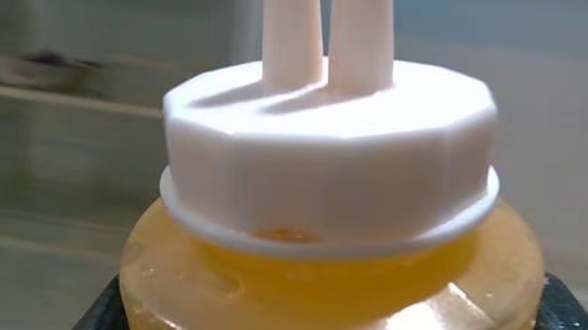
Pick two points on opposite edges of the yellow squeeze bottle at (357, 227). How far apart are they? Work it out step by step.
Actual span ≈ 5.4 cm
Edge pixels: (135, 227), (527, 227)
Span in the image = 527 − 135 = 392 px
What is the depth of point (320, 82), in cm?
6.5
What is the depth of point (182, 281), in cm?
6.1
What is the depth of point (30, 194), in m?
0.810
